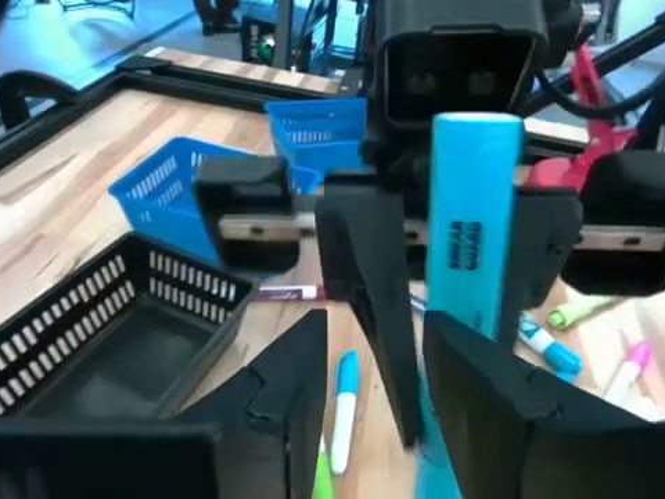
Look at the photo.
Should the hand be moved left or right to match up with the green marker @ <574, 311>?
Right

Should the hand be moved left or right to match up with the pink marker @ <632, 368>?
Right

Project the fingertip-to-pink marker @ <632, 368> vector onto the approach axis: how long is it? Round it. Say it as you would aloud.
Twenty centimetres

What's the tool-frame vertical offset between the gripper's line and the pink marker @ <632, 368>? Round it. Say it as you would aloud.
Down fifteen centimetres

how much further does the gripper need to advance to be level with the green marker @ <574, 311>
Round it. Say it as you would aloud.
Twenty-six centimetres

